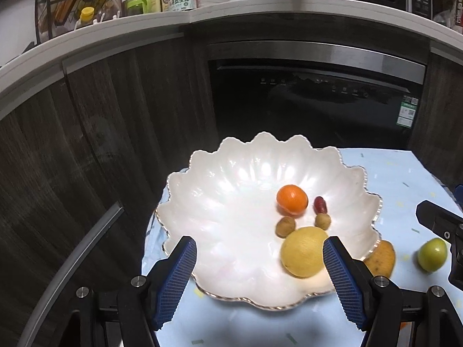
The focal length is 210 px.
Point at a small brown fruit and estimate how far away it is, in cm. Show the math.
Location: (286, 225)
Edge pixels: (277, 235), (293, 218)
Apparent size = √((293 - 277)² + (235 - 218)²) = 23 px
True size ≈ 3.0 cm
Depth = focal length × true size / apparent size = 210 × 3.0 / 23 = 27.4 cm
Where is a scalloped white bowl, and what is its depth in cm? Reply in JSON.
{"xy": [222, 202], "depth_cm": 32.6}
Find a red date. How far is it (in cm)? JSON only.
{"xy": [320, 208], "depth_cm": 29.8}
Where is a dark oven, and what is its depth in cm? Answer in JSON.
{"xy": [340, 96], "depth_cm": 47.2}
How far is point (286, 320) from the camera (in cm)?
20.0
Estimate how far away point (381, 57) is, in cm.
36.2
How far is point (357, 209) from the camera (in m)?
0.27
